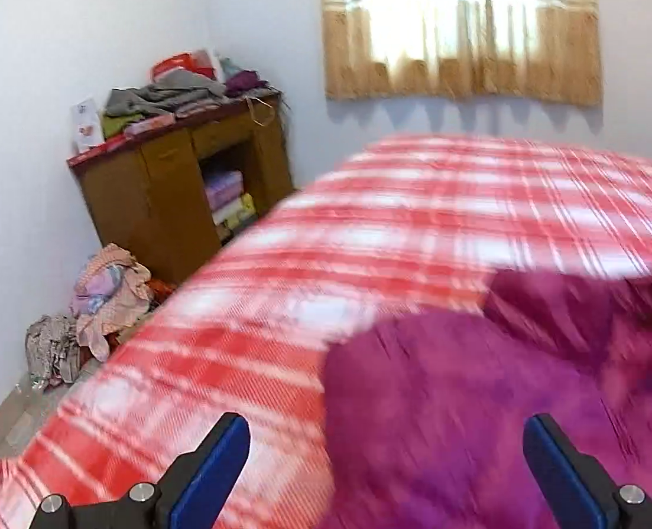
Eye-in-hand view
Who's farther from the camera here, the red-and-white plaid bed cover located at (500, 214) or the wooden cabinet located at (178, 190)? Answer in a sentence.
It would be the wooden cabinet.

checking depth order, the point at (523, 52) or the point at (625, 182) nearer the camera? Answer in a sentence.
The closer one is the point at (625, 182).

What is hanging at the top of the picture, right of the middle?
It is a pair of tan patterned curtains over a window.

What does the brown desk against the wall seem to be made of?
Wood

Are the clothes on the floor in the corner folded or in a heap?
In a heap

